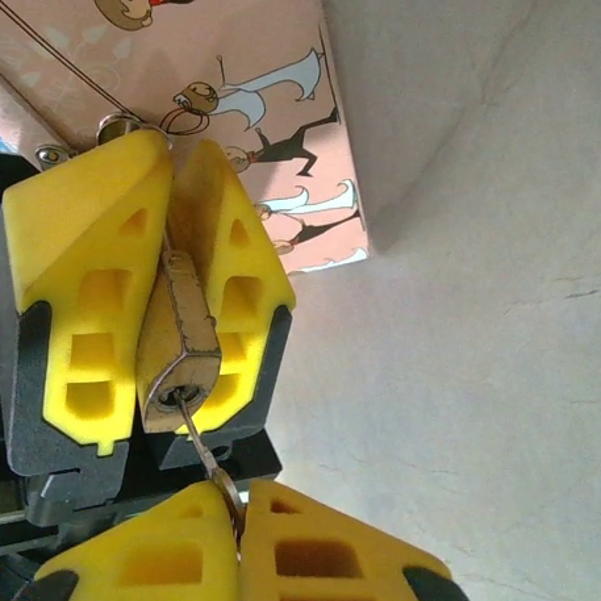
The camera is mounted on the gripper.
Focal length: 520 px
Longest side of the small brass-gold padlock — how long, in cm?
Measured along its longest side, the small brass-gold padlock is about 3.7cm.

